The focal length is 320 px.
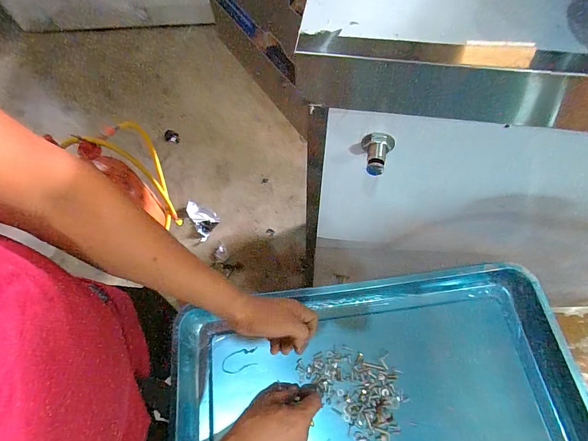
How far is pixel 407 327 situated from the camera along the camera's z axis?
21.62 inches

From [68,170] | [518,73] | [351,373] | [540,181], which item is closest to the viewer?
[518,73]

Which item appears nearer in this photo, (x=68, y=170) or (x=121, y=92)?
(x=68, y=170)

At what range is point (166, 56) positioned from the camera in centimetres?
188.9

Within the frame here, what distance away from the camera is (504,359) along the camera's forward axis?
53.2 centimetres

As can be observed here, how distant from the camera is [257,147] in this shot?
1.75 m

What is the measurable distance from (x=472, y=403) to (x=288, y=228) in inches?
41.51

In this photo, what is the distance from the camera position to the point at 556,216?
42.8 centimetres

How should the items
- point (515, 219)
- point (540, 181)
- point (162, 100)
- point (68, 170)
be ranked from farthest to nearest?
1. point (162, 100)
2. point (515, 219)
3. point (540, 181)
4. point (68, 170)

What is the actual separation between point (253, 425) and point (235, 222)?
46.36 inches

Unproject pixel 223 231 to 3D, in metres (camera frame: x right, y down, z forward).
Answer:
(-0.333, 0.049, 1.524)

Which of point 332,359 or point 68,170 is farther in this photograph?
point 332,359

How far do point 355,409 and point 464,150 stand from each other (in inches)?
15.83

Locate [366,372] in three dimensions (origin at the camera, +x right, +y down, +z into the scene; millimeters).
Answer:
(114, 241, 516)

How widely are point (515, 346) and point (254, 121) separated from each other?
61.39 inches

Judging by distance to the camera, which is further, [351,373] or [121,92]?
[121,92]

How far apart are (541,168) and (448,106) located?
0.14m

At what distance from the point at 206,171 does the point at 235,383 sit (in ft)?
4.44

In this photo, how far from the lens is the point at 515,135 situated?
12.44 inches

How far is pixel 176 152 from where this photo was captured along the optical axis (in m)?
1.78

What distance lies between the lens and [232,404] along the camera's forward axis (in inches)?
20.26

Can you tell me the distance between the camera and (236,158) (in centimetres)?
175.6

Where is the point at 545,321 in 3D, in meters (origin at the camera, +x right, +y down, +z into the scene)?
(0.402, 0.161, 0.520)
